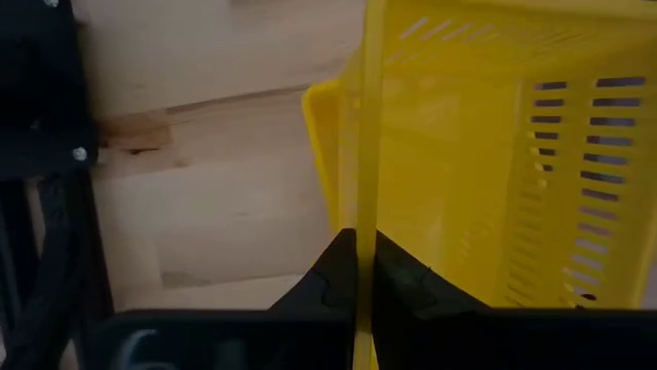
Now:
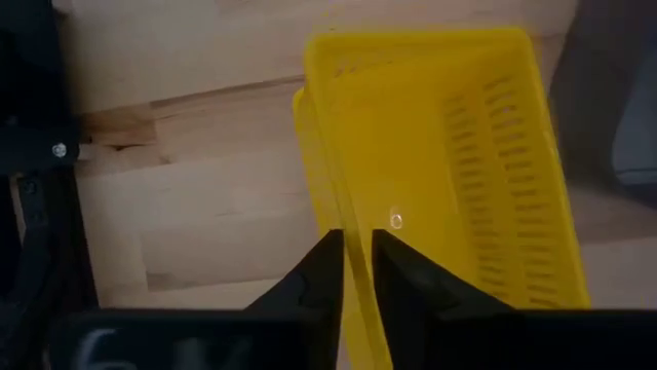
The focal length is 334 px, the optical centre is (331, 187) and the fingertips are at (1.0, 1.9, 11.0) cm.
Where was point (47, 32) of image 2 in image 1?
[67, 40]
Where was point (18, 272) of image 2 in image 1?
[39, 272]
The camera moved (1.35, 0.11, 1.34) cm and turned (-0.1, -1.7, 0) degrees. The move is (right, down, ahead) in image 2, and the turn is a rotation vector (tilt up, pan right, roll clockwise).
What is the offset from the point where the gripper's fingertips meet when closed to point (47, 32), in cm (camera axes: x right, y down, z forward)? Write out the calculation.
Match in image 1: (67, 40)
Lens distortion: small
Corrected for the turn = (67, 40) rotated by (0.1, 1.7, 0) degrees = (83, 43)
Shift in x = 83 − 47 = 36 px
Pixels from centre = 83 − 331 = -248 px
Depth = (focal length × move right − pixels from centre × move ahead) / shift = (334 × 1.35 − (-248) × 1.34) / 36 = (450.9 − (-332.32)) / 36 = 783.22 / 36 = 21.8 cm
Right of the camera ≈ -18.8 cm
Down from the camera ≈ -10.3 cm
From the fingertips = (right, down, depth) − fingertips = (-18.8, -10.3, 21.8) − (1.0, 1.9, 11.0) = (-19.8, -12.2, 10.8) cm
Would the fingertips close on that exact spot? no
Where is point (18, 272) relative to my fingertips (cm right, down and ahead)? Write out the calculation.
Match in image 1: (39, 272)
Lens distortion: small
Corrected for the turn = (39, 272) rotated by (0.1, 1.7, 0) degrees = (56, 269)
Shift in x = 56 − 18 = 38 px
Pixels from centre = 56 − 331 = -275 px
Depth = (focal length × move right − pixels from centre × move ahead) / shift = (334 × 1.35 − (-275) × 1.34) / 38 = (450.9 − (-368.5)) / 38 = 819.4 / 38 = 21.6 cm
Right of the camera ≈ -20.5 cm
Down from the camera ≈ 5.6 cm
From the fingertips = (right, down, depth) − fingertips = (-20.5, 5.6, 21.6) − (1.0, 1.9, 11.0) = (-21.5, 3.7, 10.6) cm
Would the fingertips close on that exact spot? no
